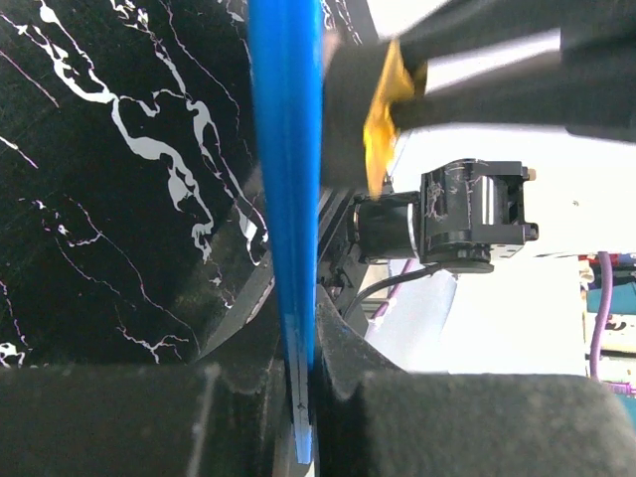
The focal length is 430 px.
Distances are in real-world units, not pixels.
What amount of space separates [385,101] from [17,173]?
15.2 centimetres

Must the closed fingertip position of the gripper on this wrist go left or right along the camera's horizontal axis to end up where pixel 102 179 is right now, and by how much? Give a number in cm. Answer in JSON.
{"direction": "left", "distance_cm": 9.4}

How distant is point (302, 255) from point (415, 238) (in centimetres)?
33.3

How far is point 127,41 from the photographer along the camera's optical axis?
21.6cm

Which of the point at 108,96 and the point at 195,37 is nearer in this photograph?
the point at 108,96

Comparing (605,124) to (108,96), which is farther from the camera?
(108,96)

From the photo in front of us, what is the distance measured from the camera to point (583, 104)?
0.092 m

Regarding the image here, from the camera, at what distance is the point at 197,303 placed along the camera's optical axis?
0.245 metres

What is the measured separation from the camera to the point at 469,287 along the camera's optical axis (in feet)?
2.560

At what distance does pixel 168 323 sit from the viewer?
22.6 centimetres

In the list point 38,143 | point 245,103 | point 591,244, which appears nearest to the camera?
point 38,143

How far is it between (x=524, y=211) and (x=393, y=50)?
0.279m

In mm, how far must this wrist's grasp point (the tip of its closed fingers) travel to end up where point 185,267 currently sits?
112

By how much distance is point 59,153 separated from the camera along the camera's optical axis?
182mm

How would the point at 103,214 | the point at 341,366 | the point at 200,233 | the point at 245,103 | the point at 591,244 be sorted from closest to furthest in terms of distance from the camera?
the point at 341,366 → the point at 103,214 → the point at 200,233 → the point at 245,103 → the point at 591,244

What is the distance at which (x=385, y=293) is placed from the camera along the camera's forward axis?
1.554 feet

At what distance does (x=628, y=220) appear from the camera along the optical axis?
1.040 ft

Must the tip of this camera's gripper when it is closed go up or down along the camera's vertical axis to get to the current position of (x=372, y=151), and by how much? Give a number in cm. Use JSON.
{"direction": "up", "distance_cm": 3.9}

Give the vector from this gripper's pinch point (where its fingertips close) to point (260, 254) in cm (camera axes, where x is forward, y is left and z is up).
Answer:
(14.9, 3.3, 0.8)

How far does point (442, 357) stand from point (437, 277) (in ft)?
0.397

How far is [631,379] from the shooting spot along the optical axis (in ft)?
7.439

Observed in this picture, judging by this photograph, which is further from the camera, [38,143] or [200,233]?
[200,233]

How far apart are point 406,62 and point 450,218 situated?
0.797 ft

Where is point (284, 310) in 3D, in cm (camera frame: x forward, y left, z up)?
(6.8, 0.5, -1.1)

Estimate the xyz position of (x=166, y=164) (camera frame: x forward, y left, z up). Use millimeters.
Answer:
(232, 83, 40)

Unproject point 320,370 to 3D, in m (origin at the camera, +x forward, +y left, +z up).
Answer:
(0.080, 0.000, -0.025)

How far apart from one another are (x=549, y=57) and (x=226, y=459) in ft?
0.325
